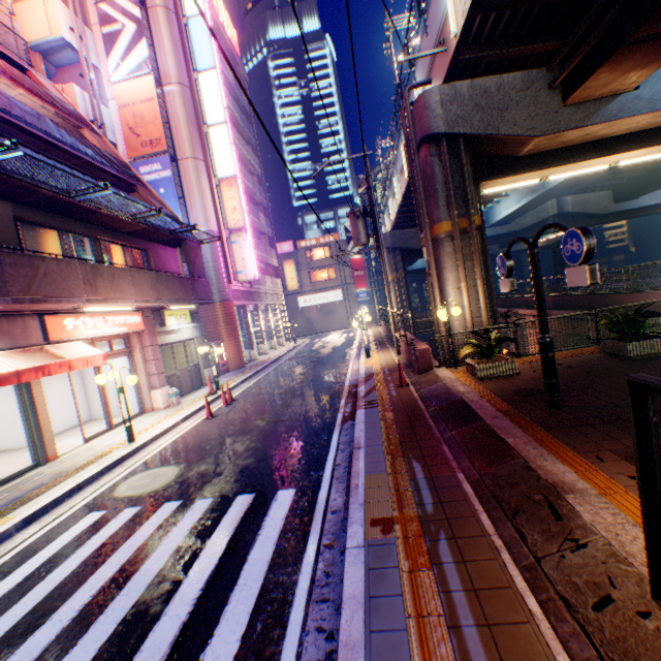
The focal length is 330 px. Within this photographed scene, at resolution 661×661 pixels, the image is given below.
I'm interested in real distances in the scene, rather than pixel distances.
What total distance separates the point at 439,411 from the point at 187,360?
496 inches

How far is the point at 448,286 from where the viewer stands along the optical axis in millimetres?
11750

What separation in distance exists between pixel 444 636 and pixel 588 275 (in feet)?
15.7

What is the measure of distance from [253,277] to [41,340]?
14223 mm

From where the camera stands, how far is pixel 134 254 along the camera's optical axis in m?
14.8

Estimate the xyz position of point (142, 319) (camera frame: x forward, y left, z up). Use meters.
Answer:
(13.08, 7.46, 0.43)

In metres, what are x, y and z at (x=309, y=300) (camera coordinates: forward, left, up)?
(45.72, 2.93, 4.21)

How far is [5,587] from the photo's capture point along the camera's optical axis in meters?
4.65

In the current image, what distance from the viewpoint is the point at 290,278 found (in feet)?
117

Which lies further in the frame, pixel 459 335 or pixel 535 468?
pixel 459 335

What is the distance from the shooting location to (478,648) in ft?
8.58

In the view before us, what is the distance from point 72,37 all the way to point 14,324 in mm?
20298

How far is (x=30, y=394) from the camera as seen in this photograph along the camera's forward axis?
29.3ft

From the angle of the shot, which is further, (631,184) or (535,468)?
(631,184)

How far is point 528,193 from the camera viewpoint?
23109 mm

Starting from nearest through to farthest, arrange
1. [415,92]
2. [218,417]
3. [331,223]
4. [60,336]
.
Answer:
[60,336], [218,417], [415,92], [331,223]

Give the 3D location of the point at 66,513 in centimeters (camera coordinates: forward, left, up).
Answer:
(649, 518, -360)

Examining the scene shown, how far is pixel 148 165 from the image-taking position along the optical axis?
19.8m

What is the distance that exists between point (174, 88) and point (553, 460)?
85.7ft

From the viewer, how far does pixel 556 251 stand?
56.5m

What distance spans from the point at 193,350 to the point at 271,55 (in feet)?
264

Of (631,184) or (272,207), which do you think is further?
(272,207)

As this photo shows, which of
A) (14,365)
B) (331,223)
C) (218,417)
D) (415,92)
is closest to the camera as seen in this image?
(14,365)
